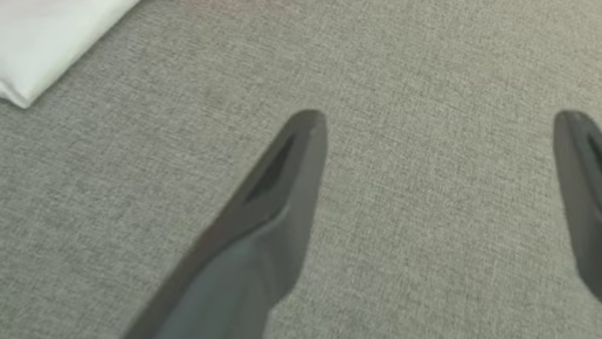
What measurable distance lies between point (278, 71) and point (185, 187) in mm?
61

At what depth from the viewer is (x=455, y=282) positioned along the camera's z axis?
19.7cm

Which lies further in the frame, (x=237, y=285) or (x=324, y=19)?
(x=324, y=19)

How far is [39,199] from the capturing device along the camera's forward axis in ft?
0.627

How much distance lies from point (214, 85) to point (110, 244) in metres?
0.067

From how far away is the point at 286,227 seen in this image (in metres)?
0.085

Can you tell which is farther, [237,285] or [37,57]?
[37,57]

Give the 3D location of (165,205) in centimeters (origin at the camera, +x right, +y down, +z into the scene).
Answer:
(-4.2, 1.1, 19.6)

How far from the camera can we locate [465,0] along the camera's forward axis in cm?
27.9

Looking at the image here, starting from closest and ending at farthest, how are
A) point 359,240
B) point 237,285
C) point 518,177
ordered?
1. point 237,285
2. point 359,240
3. point 518,177

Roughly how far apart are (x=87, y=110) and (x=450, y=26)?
0.161m

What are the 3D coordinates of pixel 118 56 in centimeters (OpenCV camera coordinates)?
(-6.5, -4.2, 22.2)

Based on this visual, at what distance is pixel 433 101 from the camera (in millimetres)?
236

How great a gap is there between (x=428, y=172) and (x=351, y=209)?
0.115 ft

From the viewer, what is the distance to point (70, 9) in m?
0.215

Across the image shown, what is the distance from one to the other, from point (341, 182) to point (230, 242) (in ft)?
0.430

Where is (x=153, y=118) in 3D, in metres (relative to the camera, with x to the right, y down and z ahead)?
(-0.050, -0.018, 0.210)

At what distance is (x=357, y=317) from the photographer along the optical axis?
0.187 meters

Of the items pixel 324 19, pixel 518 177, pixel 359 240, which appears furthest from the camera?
pixel 324 19

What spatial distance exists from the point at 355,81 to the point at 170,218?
9.0cm

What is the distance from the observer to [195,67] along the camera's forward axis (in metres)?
0.225

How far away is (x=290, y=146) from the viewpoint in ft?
0.315
